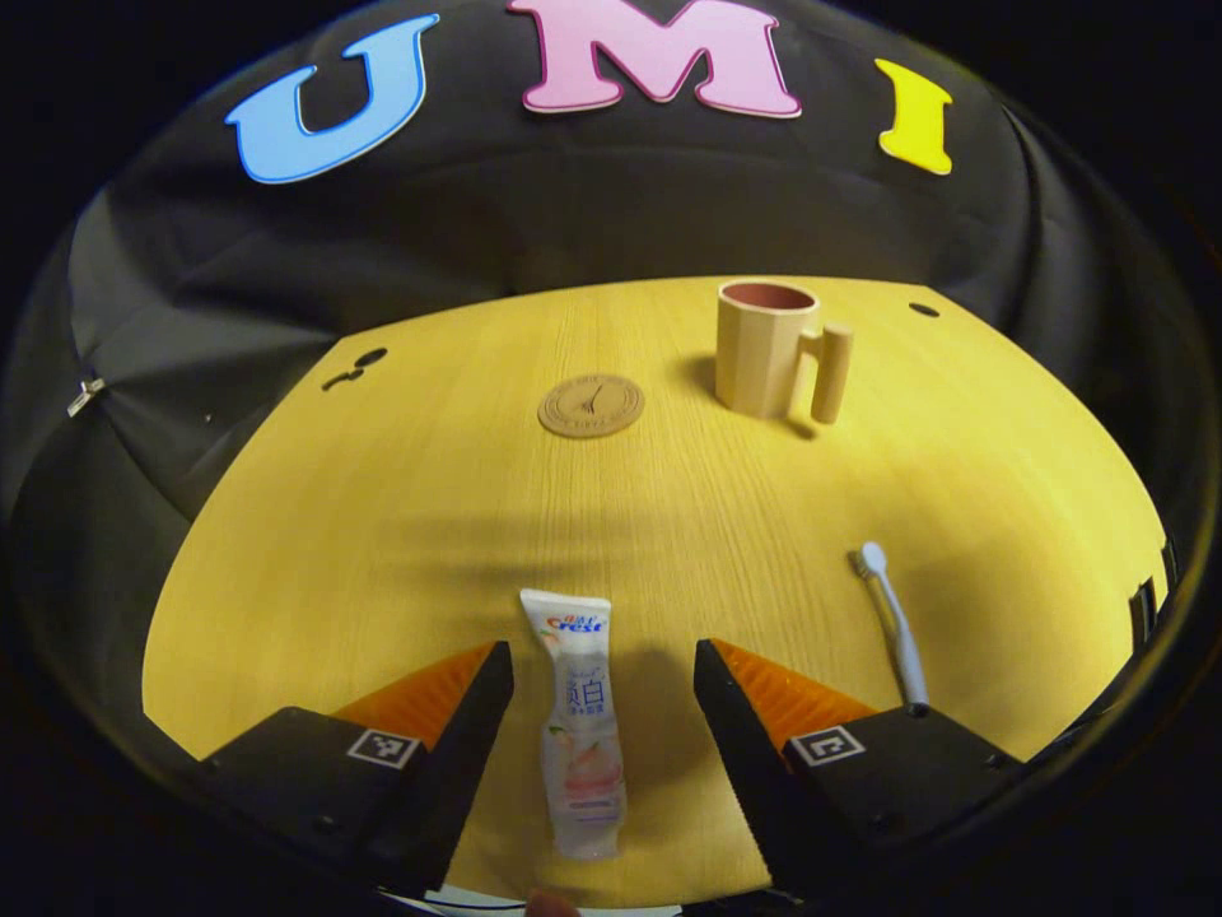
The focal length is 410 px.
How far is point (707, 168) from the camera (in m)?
0.383
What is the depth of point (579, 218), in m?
0.459
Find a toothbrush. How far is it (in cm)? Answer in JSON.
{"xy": [903, 650], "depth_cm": 14.5}
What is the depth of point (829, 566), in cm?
19.8
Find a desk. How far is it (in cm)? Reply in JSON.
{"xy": [680, 510], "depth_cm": 24.4}
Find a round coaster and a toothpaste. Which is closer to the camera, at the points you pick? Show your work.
Round coaster: pixel (591, 406), depth ≈ 33.4 cm
Toothpaste: pixel (581, 726), depth ≈ 14.4 cm
Comparison: 14.4 < 33.4
Closer: toothpaste
